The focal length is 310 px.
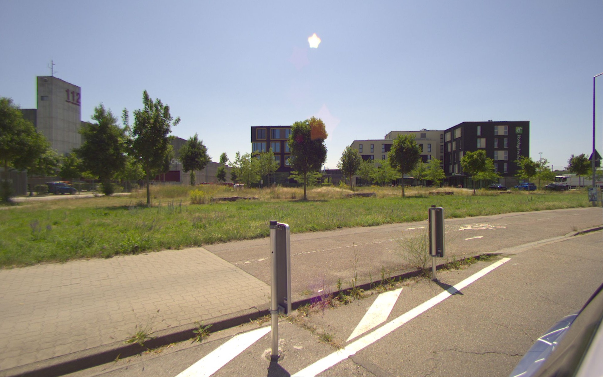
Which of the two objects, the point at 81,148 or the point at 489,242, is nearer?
the point at 489,242

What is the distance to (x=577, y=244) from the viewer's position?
755cm

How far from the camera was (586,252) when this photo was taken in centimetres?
661

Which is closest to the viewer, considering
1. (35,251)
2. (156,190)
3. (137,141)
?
(35,251)

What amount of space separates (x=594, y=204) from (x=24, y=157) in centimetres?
3895

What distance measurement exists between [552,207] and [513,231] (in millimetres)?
11367

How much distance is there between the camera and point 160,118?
2041cm

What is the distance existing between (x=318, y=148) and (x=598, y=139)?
18.8 m

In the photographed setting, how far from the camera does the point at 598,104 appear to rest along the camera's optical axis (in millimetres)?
20309

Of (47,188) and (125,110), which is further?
(47,188)

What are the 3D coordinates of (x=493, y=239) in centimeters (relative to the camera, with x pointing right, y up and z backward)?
(504, -135, -801)

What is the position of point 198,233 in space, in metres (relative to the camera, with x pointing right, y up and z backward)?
(-2.27, -1.07, -7.19)

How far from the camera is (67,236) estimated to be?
7.39 meters

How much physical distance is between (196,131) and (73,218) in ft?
147

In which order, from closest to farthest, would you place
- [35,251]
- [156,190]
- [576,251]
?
[35,251]
[576,251]
[156,190]

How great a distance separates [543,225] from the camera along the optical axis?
1044 centimetres

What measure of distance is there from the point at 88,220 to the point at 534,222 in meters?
16.5

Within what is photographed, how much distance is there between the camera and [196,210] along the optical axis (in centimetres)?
1556

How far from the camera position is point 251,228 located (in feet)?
26.4

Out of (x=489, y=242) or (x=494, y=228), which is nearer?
(x=489, y=242)

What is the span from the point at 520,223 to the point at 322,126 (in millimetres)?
18313

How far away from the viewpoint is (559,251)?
6767 mm

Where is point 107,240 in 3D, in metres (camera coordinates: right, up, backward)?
(-4.08, -1.15, -6.71)
